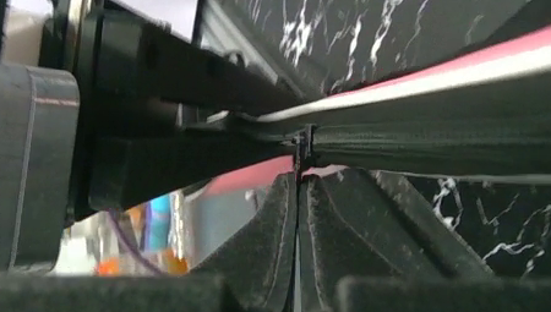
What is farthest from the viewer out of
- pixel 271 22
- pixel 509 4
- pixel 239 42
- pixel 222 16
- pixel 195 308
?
pixel 222 16

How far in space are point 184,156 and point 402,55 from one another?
28.0cm

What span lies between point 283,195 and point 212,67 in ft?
0.247

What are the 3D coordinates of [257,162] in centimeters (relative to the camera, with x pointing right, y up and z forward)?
(-0.7, -0.2, 20.8)

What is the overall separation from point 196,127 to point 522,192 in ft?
0.728

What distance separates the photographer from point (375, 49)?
0.444m

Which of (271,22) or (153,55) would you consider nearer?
(153,55)

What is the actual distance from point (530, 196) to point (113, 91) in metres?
0.260

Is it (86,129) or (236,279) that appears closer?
(236,279)

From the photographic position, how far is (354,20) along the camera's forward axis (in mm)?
472

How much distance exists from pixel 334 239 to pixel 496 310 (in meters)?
0.063

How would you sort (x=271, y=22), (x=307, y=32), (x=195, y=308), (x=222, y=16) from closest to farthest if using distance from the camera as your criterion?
(x=195, y=308) < (x=307, y=32) < (x=271, y=22) < (x=222, y=16)

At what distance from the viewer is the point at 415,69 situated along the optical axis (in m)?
0.404

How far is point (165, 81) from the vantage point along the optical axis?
0.164 metres

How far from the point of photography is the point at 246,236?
0.098 metres

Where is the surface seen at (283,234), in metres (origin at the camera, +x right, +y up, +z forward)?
(0.002, -0.014, 0.098)

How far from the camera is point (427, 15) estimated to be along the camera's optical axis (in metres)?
0.384

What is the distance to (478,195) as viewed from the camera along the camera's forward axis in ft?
1.156

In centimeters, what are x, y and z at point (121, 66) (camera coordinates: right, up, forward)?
(-4.4, 2.6, 15.2)

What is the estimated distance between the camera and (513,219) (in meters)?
0.326

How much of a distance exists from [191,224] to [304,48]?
0.452 metres

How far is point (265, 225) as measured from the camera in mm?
103
